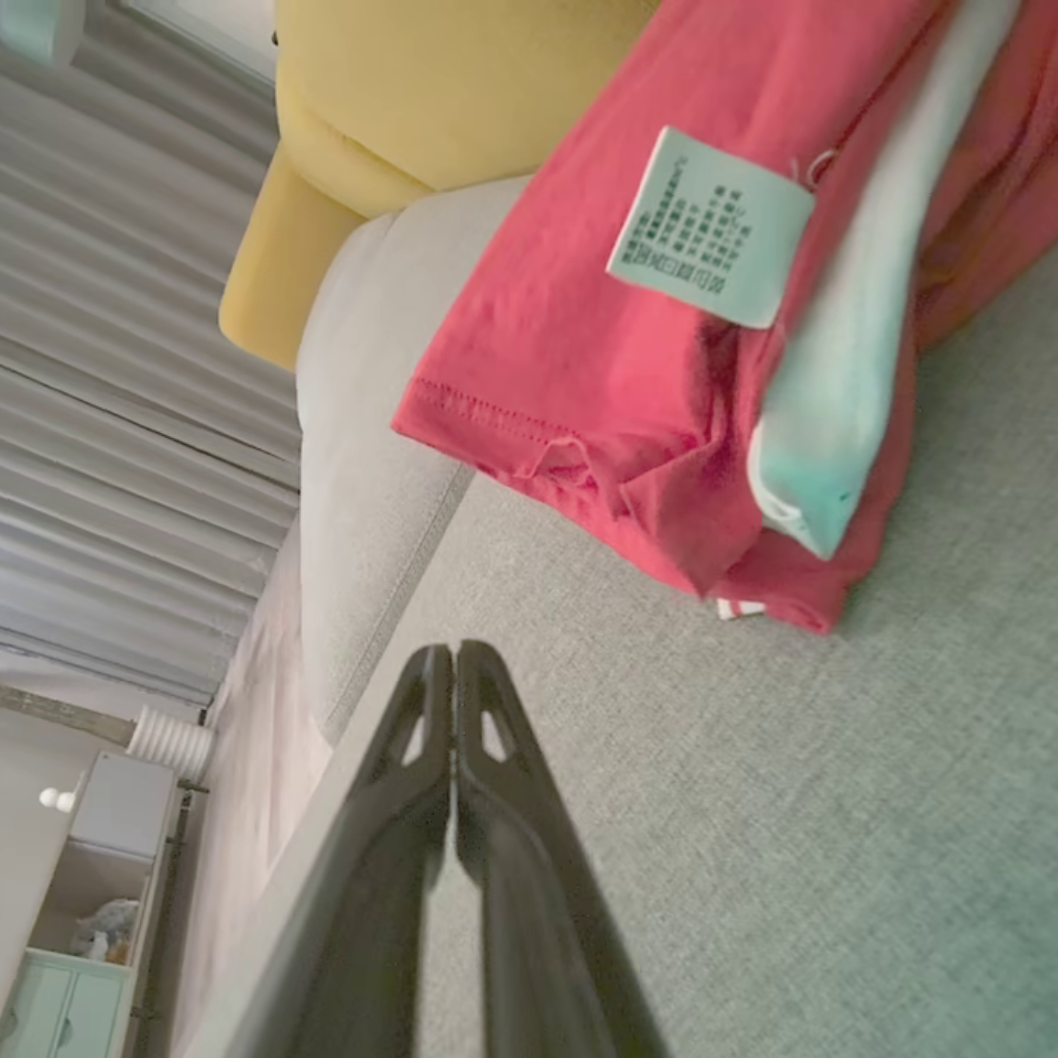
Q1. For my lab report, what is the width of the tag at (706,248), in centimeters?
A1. Roughly 3 centimeters.

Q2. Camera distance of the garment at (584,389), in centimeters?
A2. Maybe 19 centimeters.

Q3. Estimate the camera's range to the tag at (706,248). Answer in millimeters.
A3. The depth is 137 millimeters.

